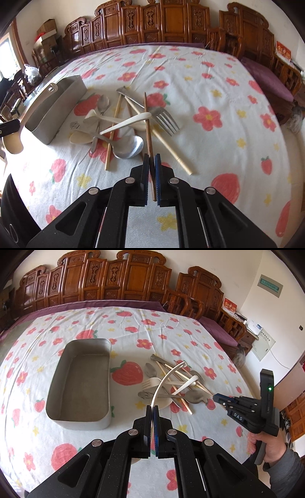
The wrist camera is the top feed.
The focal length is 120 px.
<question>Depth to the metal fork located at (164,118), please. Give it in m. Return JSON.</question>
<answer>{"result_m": 0.185}</answer>
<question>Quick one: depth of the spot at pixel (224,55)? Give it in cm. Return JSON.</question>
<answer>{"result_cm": 40.7}</answer>
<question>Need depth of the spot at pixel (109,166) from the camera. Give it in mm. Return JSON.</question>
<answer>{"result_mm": 159}</answer>
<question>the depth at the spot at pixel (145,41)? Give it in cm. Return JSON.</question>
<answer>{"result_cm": 99.7}</answer>
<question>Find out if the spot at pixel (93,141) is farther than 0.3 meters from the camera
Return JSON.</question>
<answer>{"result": false}</answer>
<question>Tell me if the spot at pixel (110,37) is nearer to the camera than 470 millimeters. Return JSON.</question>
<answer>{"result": false}</answer>
